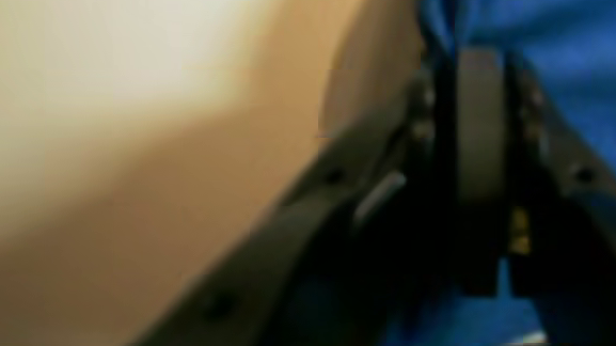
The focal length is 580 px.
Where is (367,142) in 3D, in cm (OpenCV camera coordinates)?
(1.0, -0.5, 9.4)

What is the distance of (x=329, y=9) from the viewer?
0.16m

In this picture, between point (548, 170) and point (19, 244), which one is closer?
point (548, 170)

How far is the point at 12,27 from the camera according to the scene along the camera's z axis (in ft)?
0.53

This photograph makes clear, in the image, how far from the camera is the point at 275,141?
0.16 m

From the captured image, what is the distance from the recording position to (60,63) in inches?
6.38

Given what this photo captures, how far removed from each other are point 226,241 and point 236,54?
4.9 centimetres

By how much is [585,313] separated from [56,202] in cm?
13.4

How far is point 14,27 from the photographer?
0.16 m

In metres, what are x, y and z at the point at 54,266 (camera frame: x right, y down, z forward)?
(-0.060, 0.022, 0.167)

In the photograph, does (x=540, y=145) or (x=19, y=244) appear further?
(x=19, y=244)

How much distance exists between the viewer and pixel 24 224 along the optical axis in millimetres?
166

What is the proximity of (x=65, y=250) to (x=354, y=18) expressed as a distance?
93 mm

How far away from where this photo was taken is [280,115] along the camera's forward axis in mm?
163

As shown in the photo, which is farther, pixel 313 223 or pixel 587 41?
pixel 587 41

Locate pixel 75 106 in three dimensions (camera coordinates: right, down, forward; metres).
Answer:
(-0.055, -0.017, 0.163)

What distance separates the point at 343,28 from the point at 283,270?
104mm

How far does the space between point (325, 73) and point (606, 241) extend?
108 millimetres

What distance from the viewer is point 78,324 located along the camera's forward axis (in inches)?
6.62

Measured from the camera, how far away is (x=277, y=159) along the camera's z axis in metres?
0.16

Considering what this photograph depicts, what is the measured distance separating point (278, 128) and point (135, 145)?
0.04 m
